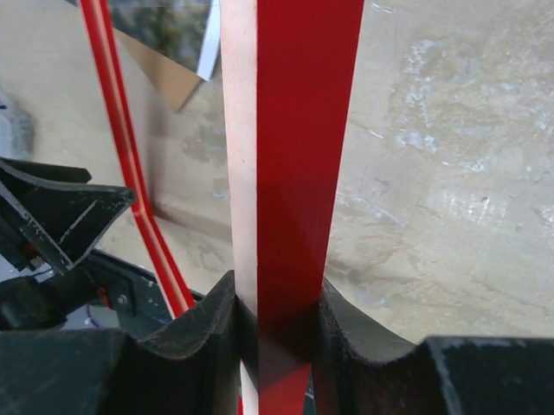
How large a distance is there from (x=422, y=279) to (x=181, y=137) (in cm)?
26.5

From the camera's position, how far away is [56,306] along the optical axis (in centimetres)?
52.1

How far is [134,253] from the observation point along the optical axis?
0.506 m

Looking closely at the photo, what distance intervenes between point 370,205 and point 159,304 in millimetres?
351

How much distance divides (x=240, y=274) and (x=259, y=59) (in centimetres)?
6.0

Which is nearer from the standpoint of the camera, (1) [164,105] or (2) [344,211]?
(2) [344,211]

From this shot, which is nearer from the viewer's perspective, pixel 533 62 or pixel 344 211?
pixel 533 62

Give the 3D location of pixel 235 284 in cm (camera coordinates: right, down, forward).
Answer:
(-1.2, 2.2, 11.0)

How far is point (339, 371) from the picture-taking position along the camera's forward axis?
66 millimetres

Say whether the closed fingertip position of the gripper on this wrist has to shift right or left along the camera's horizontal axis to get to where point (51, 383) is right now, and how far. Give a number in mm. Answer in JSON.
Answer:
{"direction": "left", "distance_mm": 19}

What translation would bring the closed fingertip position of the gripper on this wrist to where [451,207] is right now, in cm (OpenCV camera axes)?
(12.7, -2.9, 12.4)

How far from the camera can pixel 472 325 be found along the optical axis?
0.975 feet

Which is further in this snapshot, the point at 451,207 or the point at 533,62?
the point at 451,207

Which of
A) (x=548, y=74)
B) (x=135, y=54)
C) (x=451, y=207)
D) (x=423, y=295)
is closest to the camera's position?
(x=548, y=74)

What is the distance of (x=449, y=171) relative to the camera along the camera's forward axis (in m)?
0.264

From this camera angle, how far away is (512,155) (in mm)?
240

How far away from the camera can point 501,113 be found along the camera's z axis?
0.773ft

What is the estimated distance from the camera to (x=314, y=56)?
0.067 meters

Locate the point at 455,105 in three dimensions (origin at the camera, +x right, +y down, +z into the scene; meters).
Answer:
(0.119, -0.067, 0.247)

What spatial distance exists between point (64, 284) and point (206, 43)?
41.8 centimetres

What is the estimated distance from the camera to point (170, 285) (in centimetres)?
46.0

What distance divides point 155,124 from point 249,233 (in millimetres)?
344

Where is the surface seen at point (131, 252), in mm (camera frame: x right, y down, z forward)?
(-198, 62, 510)

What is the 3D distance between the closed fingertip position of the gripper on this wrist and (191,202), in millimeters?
282

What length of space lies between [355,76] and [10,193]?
242mm

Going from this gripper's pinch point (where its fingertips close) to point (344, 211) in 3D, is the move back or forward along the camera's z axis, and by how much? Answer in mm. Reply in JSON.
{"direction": "forward", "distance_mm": 171}

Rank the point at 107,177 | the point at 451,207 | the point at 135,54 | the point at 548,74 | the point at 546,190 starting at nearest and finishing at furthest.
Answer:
the point at 548,74 → the point at 546,190 → the point at 451,207 → the point at 135,54 → the point at 107,177
